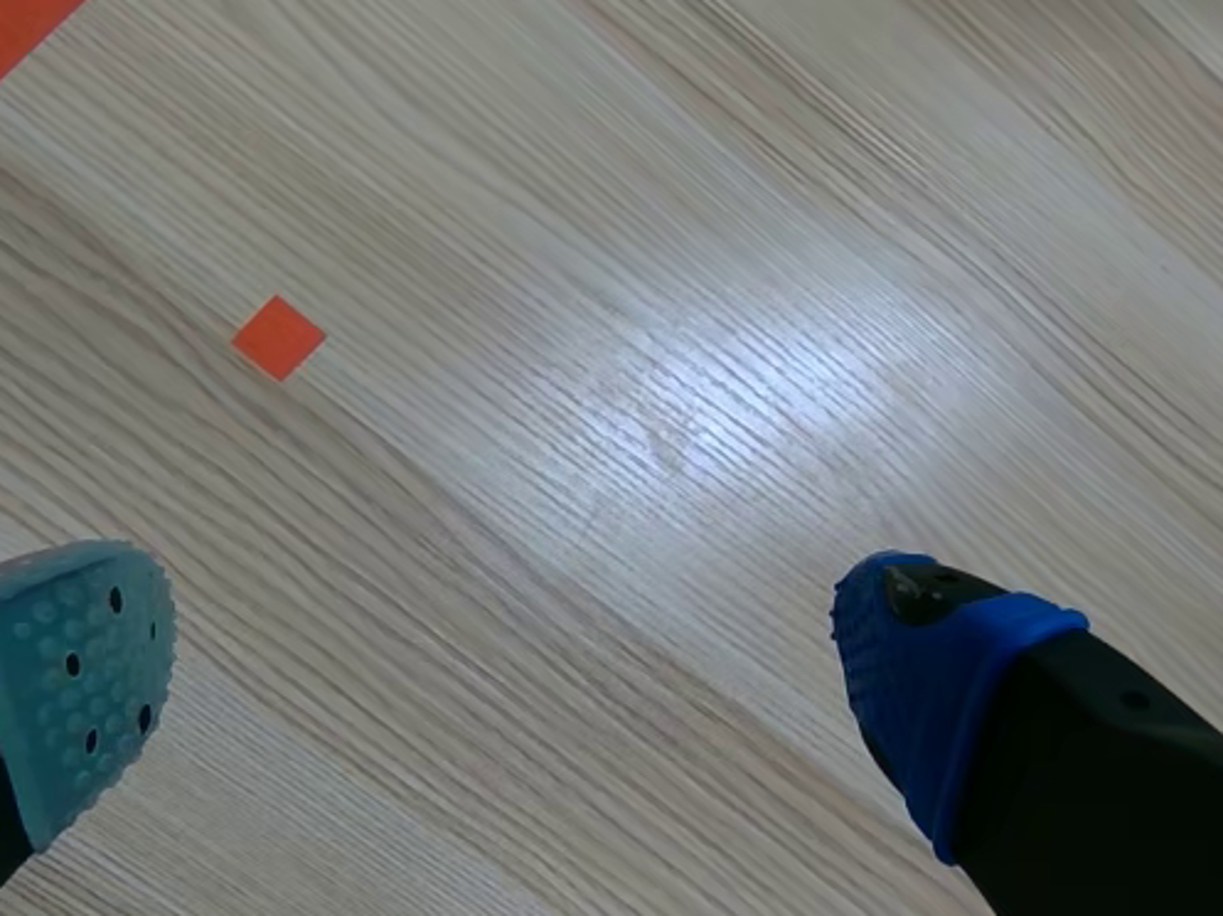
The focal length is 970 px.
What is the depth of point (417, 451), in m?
0.29
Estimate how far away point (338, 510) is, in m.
0.29
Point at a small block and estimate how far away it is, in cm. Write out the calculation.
Pixel: (279, 336)
Endpoints: (253, 364), (302, 315)
Apparent size = sqrt((302 - 253)^2 + (364 - 315)^2) = 69 px
Real size: about 2.1 cm
Depth = focal length * real size / apparent size = 970 * 2.1 / 69 = 29.5 cm
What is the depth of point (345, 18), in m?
0.31
